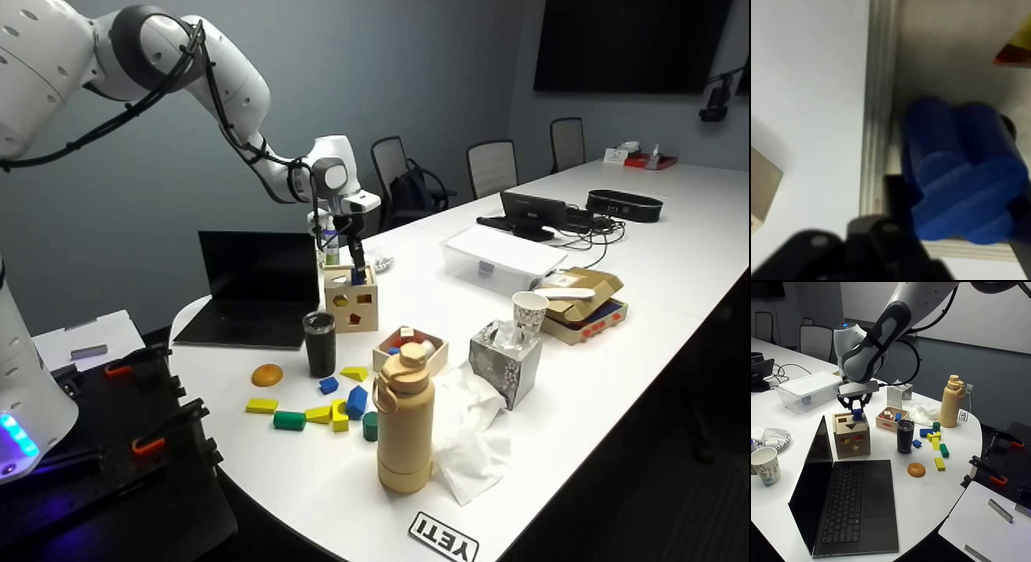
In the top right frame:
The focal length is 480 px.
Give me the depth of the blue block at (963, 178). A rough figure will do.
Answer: 0.14 metres
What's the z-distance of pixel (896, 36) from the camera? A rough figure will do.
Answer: 0.16 metres
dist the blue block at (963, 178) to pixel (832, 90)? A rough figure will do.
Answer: 0.19 metres
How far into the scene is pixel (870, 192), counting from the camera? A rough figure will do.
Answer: 0.19 metres
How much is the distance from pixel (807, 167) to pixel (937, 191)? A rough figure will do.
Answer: 0.22 metres
